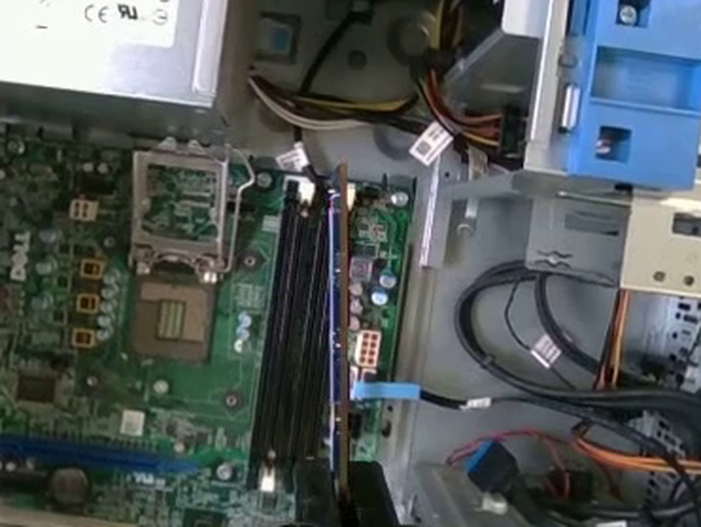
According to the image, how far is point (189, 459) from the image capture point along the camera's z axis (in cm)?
39.6

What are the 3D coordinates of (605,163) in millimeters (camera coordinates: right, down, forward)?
(81, -32, 246)

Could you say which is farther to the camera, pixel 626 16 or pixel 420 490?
pixel 420 490

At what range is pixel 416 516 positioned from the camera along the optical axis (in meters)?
0.378

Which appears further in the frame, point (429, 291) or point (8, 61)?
point (429, 291)

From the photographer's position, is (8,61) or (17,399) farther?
(17,399)

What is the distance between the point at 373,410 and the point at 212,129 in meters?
0.178

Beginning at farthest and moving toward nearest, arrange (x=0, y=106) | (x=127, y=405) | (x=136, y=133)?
(x=127, y=405) > (x=136, y=133) > (x=0, y=106)

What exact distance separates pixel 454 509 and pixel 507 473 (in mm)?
31

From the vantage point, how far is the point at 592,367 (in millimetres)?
385

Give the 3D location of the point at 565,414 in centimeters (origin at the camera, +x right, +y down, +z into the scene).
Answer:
(11.5, 8.1, 41.2)

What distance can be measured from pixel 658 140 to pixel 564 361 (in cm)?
18.9

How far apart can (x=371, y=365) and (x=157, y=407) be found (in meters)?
0.116

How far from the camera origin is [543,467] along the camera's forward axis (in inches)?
16.21

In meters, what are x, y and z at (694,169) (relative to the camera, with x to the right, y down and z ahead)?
(0.110, -0.030, 0.248)

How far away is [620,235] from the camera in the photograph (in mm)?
362

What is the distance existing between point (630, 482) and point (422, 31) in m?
0.276

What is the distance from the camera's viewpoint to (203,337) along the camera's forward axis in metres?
0.389

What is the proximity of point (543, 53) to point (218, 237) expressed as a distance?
196 millimetres

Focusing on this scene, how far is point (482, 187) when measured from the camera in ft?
1.024

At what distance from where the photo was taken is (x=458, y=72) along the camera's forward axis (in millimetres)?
324

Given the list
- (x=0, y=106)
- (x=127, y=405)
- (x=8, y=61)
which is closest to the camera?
(x=8, y=61)

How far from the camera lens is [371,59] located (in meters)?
0.398
